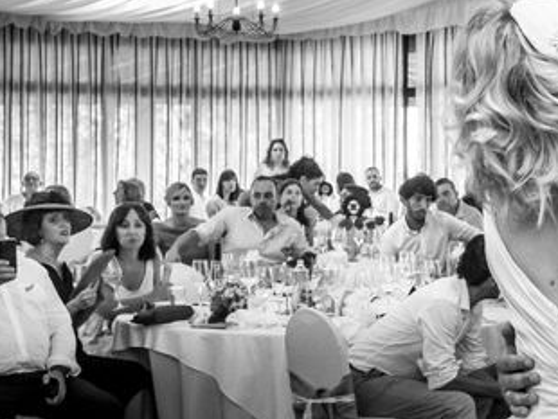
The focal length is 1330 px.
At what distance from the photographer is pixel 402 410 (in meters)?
5.31

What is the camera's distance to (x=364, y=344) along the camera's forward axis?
5.45 m

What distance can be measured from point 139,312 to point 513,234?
4.57m

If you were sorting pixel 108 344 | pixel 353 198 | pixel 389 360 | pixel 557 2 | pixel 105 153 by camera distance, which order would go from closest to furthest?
pixel 557 2, pixel 389 360, pixel 108 344, pixel 353 198, pixel 105 153

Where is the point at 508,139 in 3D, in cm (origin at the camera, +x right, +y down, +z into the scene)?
(32, -10, 182)

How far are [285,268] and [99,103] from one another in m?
11.9

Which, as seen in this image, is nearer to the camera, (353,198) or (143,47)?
(353,198)

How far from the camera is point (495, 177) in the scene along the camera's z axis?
182cm

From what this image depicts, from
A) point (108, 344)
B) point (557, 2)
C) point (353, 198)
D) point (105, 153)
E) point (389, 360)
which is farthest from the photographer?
point (105, 153)

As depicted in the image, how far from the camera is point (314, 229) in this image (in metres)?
10.3

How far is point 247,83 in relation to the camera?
19004mm

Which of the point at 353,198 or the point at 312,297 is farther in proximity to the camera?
the point at 353,198

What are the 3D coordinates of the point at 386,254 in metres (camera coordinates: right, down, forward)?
(0.71, 0.30, 8.75)

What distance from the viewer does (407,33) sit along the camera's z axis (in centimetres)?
1730

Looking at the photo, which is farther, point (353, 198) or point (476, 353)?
point (353, 198)

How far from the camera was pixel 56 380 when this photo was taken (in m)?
5.36

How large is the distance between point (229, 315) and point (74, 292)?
44.4 inches

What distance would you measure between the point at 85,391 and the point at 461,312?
1.58 m

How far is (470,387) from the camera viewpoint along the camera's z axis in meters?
5.51

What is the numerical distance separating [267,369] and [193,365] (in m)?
0.38

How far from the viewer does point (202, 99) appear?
1886 cm

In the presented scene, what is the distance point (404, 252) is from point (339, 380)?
2994 millimetres

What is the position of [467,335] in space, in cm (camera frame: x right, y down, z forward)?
(80, 54, 561)
